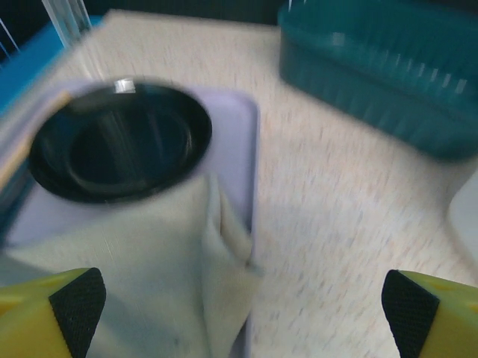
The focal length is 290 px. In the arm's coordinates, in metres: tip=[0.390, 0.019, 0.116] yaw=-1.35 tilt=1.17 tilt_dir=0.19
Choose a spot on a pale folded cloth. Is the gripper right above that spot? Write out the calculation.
Pale folded cloth: pixel (149, 254)
Going straight down, the gripper lands at: (234, 337)
Offset right in the picture ~ -0.054 m
Offset up in the picture ~ 0.046 m
Picture right, in the arm's axes = (cos(yaw), sin(yaw)) = (cos(-1.35), sin(-1.35)) = (0.219, -0.976)
Picture up, in the arm's axes = (-sin(yaw), cos(yaw)) = (0.976, 0.219)
Move = offset right * picture right + offset up * picture up = -0.054 * (0.219, -0.976) + 0.046 * (0.976, 0.219) = (0.033, 0.063) m
New position = tip + move = (0.390, 0.019) + (0.033, 0.063) = (0.423, 0.082) m
Length of the move = sqrt(0.033**2 + 0.063**2) = 0.071 m
Lined up (within 0.02 m)? 0.071 >= 0.02, so no
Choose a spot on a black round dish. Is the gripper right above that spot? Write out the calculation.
Black round dish: pixel (119, 142)
Going straight down, the gripper lands at: (234, 337)
Offset right in the picture ~ -0.103 m
Offset up in the picture ~ 0.152 m
Picture right, in the arm's axes = (cos(yaw), sin(yaw)) = (cos(-1.35), sin(-1.35)) = (0.219, -0.976)
Picture up, in the arm's axes = (-sin(yaw), cos(yaw)) = (0.976, 0.219)
Move = offset right * picture right + offset up * picture up = -0.103 * (0.219, -0.976) + 0.152 * (0.976, 0.219) = (0.126, 0.134) m
New position = tip + move = (0.390, 0.019) + (0.126, 0.134) = (0.516, 0.153) m
Length of the move = sqrt(0.126**2 + 0.134**2) = 0.184 m
Lined up (within 0.02 m)? 0.184 >= 0.02, so no
